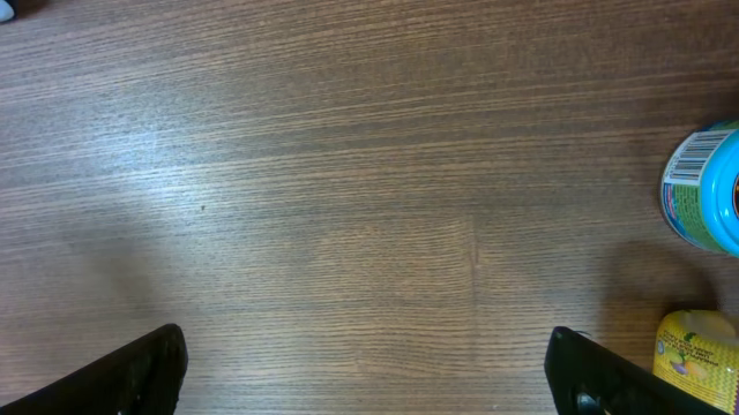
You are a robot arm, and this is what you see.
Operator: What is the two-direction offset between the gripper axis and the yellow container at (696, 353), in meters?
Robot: Move 0.158 m right and 0.067 m down.
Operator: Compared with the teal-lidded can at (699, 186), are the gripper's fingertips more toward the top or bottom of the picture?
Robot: The gripper's fingertips are closer to the bottom edge than the teal-lidded can at (699, 186).
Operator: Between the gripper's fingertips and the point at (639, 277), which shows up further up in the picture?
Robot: In the picture, the point at (639, 277) appears further up.
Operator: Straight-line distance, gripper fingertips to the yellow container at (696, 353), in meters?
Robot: Distance is 0.182 m.
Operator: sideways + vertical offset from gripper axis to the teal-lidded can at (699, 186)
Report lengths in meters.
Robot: Move 0.160 m right and 0.006 m up.
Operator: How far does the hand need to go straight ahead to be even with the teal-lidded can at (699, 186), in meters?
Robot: Around 0.096 m forward.
